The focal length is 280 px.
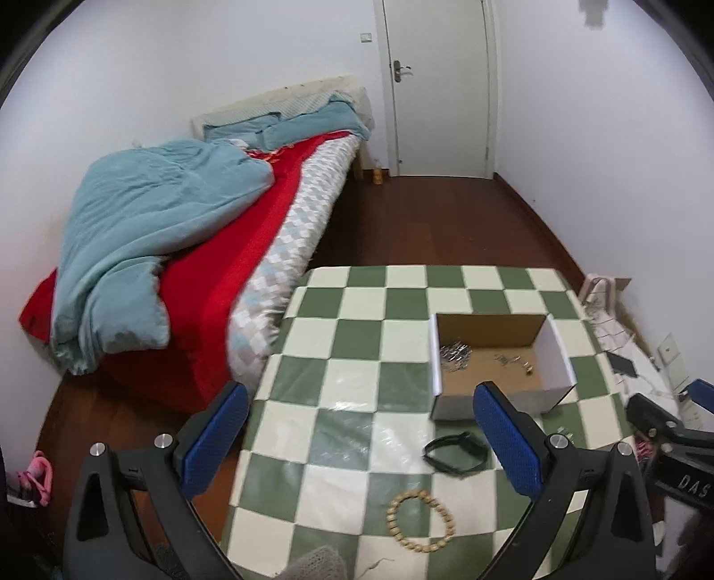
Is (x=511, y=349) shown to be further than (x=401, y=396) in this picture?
Yes

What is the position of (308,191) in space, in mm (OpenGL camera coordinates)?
(-174, 381, -873)

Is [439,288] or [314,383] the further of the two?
[439,288]

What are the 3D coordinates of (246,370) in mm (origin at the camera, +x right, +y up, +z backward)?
(-200, -119, -445)

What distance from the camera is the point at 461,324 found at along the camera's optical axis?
36.0 centimetres

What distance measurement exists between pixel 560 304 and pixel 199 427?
0.57 m

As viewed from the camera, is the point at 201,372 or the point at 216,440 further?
the point at 201,372

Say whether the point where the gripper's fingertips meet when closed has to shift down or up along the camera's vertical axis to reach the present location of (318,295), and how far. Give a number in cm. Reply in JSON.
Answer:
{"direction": "up", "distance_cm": 4.9}

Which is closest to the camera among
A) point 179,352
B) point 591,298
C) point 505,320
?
point 505,320

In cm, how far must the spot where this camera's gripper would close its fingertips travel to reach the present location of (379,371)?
25.9

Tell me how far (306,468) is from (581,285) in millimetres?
1408

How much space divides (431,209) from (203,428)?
6.085 feet

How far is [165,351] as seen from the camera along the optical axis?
0.45 meters

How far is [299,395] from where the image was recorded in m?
0.36

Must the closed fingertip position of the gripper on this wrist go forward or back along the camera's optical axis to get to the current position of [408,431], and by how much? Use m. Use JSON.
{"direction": "forward", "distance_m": 0.181}

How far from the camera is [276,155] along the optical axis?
1386 mm

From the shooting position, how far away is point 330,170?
109.2 cm

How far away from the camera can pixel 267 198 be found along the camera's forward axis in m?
0.79

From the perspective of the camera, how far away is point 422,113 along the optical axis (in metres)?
1.79

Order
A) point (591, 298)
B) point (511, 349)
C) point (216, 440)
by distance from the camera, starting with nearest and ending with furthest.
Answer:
point (216, 440)
point (511, 349)
point (591, 298)

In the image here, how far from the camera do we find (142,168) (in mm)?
704

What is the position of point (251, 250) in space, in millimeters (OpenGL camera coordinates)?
(-241, 118, -574)

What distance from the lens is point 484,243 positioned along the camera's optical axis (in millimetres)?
1376

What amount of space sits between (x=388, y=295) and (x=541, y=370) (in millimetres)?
293

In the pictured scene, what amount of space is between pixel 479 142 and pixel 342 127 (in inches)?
46.43

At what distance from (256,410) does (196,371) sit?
0.21 m

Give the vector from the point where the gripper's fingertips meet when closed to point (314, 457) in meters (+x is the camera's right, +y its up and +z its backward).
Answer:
(-0.055, -0.156, -0.165)
